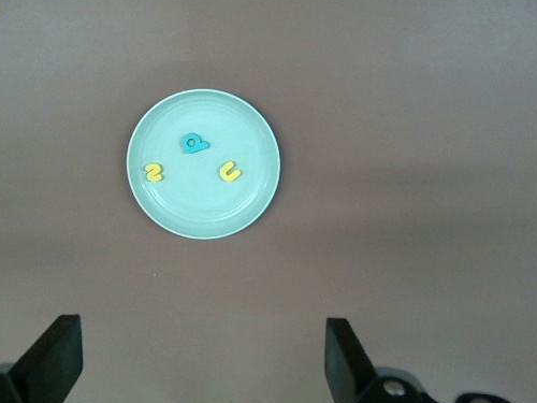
Operator: How far must I push the gripper forward so the fingertips line up with the blue plate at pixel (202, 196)?
Robot: 40.8 centimetres
Operator: The blue plate sideways from the fingers: how far?
Robot: Left 2.9 centimetres
